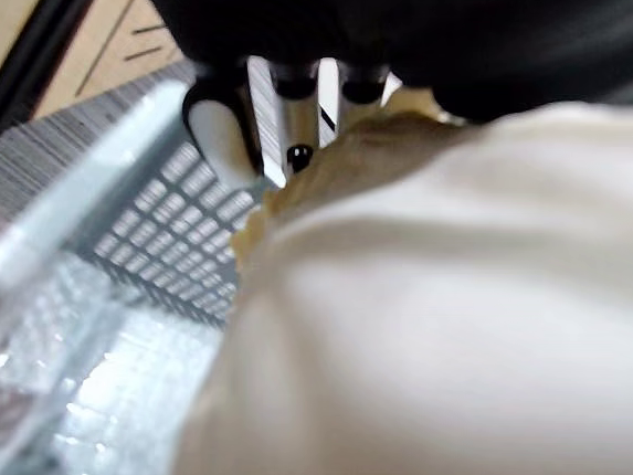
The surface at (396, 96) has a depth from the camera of 8.9 cm.
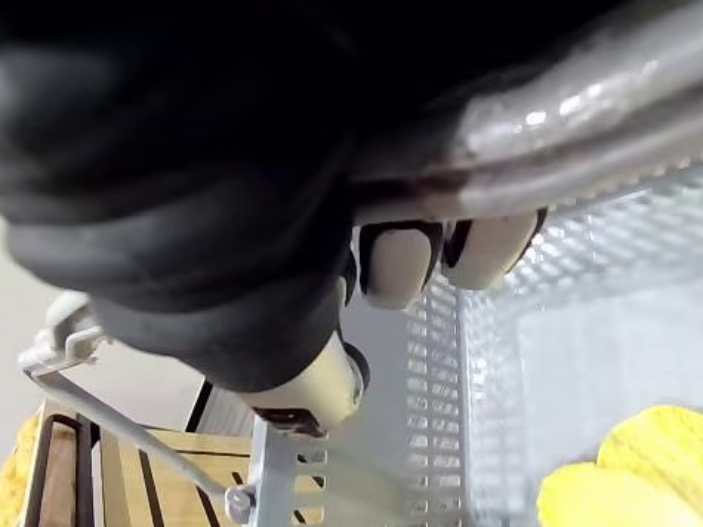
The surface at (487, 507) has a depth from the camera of 27.6 cm.
